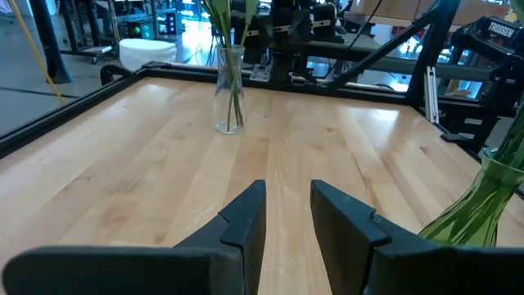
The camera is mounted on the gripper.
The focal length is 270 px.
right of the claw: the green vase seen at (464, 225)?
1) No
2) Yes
2
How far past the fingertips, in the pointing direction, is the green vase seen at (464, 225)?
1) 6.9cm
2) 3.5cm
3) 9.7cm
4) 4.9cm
3
